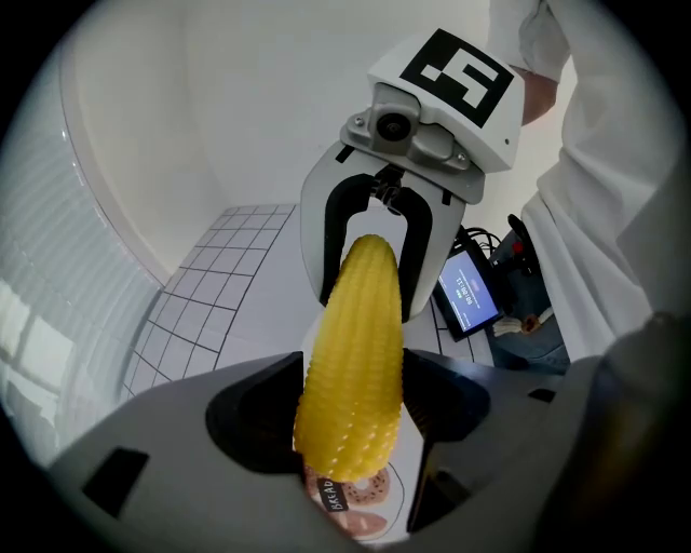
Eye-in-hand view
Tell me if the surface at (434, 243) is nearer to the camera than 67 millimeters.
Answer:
No.
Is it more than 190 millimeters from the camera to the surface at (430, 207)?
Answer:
No.
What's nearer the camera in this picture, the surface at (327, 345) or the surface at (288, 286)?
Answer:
The surface at (327, 345).
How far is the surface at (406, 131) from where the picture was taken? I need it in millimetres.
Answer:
74 millimeters.
